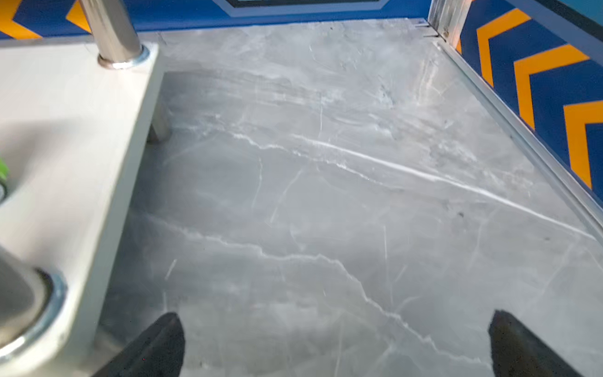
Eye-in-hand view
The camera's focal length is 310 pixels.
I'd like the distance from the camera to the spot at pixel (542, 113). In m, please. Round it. 0.31
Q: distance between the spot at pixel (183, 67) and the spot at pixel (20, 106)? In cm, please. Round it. 16
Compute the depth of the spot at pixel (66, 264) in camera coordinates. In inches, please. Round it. 5
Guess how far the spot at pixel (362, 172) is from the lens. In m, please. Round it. 0.24
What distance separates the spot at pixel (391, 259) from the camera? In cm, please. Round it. 20
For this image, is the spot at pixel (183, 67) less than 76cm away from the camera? Yes.
